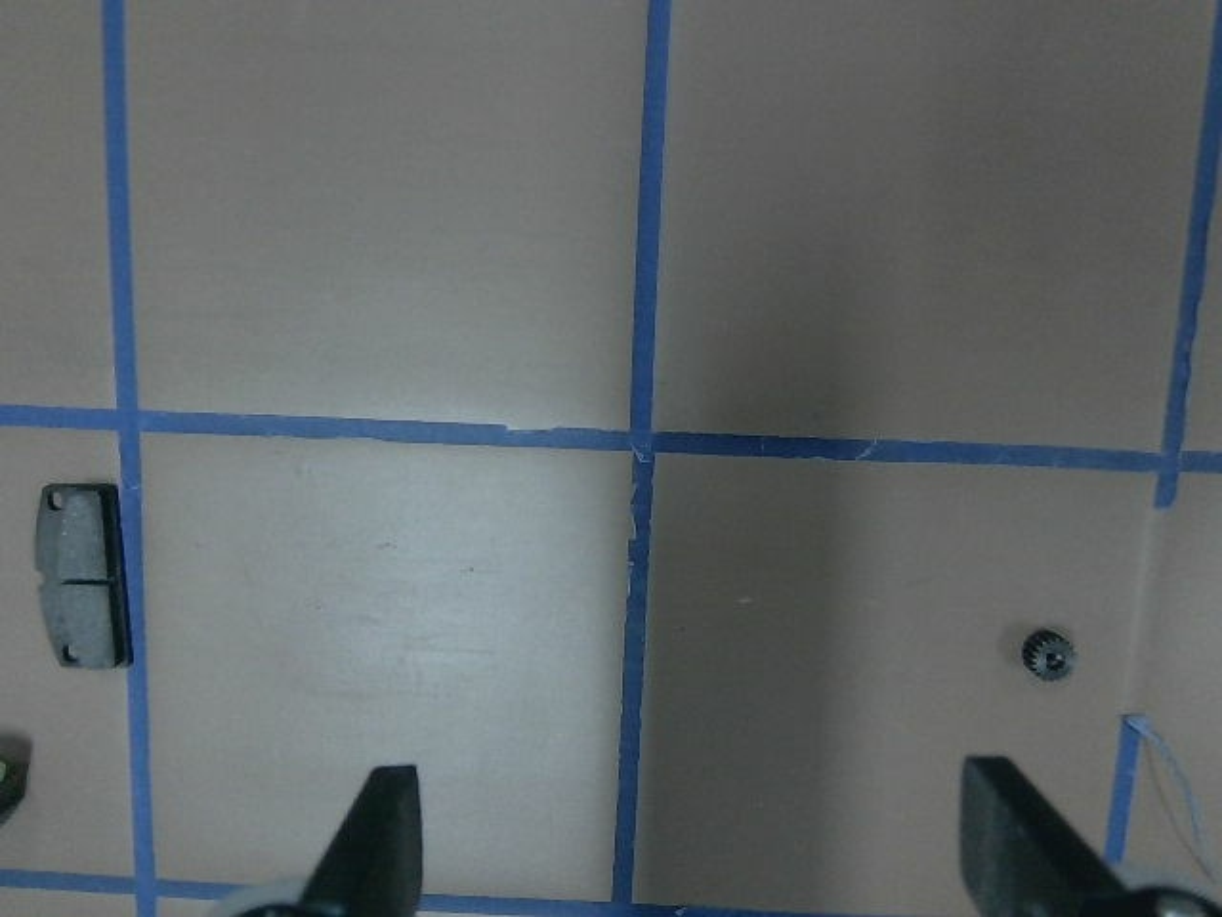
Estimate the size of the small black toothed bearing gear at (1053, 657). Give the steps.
Real size ≈ 2.4 cm
Opposite edges: (1024, 643), (1072, 667)
Size in the image = √((1072 − 1024)² + (667 − 643)²) = 54 px
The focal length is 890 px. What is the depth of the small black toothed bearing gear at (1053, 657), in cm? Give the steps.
Depth = focal length × real size ÷ size in the image = 890 × 2.4 ÷ 54 = 39.6 cm
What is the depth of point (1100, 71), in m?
0.384
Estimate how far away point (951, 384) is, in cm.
40.4
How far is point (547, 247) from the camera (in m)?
0.399
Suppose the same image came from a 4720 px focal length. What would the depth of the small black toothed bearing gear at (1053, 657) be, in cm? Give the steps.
Depth = focal length × real size ÷ size in the image = 4720 × 2.4 ÷ 54 = 209.8 cm
